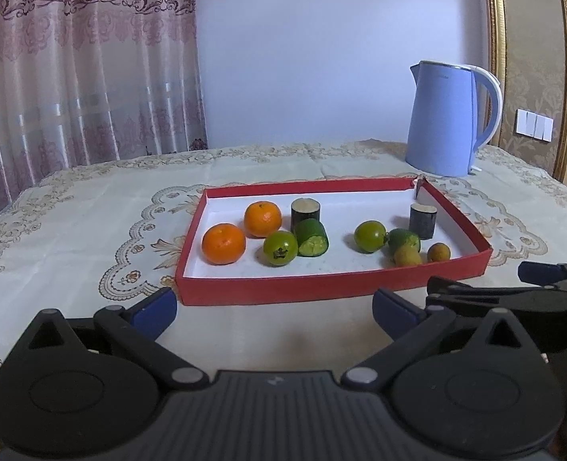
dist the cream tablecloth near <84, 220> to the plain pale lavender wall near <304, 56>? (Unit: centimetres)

Taking depth into account, the cream tablecloth near <84, 220> and the plain pale lavender wall near <304, 56> are 103cm apart.

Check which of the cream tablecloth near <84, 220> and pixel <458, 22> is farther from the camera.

Comparing the cream tablecloth near <84, 220> with pixel <458, 22>, the object at greater depth is pixel <458, 22>.

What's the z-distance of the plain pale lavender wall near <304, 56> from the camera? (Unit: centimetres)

Relative to the camera, the plain pale lavender wall near <304, 56> sits at a depth of 105cm.

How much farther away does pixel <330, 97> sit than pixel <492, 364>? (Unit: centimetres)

In this image, pixel <330, 97> is behind pixel <492, 364> by roughly 106cm.

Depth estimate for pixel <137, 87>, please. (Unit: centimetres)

Measured from the camera, pixel <137, 87> is 96cm away.

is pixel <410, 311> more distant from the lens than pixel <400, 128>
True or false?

false

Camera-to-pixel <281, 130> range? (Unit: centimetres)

The camera is separated from pixel <281, 130> by 125cm.

